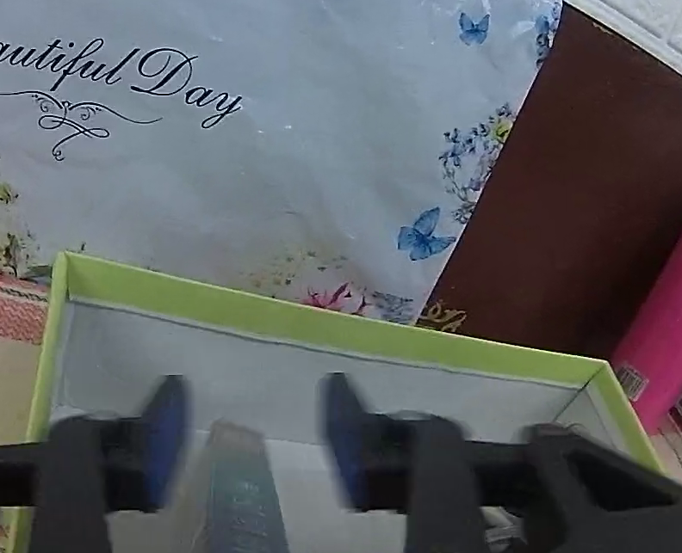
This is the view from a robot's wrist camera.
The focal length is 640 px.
what's the real distance the point at (160, 15) to the point at (540, 31) 20.3 cm
The point at (540, 31) and the point at (665, 182): which is further from the camera? the point at (665, 182)
distance from camera to the point at (27, 196)? 31.7 cm
Quick one: the point at (422, 138) or the point at (160, 15), which is farther out from the camera? the point at (422, 138)
